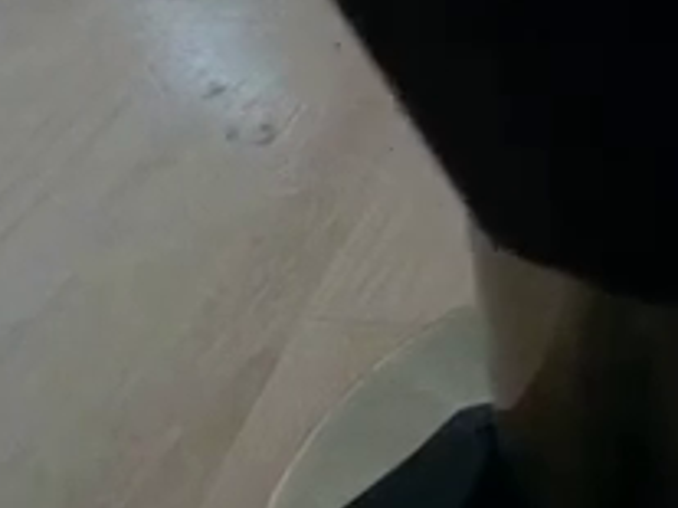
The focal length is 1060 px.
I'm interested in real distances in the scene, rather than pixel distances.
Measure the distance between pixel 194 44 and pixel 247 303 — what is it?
9.4cm

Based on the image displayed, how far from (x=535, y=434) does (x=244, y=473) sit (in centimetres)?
7.7

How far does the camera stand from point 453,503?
8.2 centimetres

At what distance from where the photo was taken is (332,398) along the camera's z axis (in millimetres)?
155

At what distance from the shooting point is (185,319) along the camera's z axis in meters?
0.176

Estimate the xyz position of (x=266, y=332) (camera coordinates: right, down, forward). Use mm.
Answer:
(-10, 12, 170)

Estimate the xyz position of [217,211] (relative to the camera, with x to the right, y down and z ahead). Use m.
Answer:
(-0.020, -0.007, 0.198)

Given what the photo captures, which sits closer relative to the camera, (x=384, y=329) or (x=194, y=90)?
(x=384, y=329)

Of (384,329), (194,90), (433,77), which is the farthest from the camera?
(194,90)

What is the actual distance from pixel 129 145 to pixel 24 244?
0.102ft

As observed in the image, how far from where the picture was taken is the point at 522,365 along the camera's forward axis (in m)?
0.075

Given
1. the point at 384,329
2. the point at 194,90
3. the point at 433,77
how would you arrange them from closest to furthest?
the point at 433,77 → the point at 384,329 → the point at 194,90

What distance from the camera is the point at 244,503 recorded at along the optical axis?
14.4cm

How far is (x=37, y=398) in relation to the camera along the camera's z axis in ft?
0.553

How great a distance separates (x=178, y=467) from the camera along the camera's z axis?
0.152 meters

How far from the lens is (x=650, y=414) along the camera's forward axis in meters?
0.069

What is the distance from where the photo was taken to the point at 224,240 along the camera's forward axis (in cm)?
19.1

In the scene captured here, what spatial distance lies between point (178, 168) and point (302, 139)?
0.023 meters

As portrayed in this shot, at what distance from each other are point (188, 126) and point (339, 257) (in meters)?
0.058

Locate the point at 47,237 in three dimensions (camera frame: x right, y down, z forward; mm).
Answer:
(-48, -3, 201)

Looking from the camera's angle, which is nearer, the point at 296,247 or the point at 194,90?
the point at 296,247
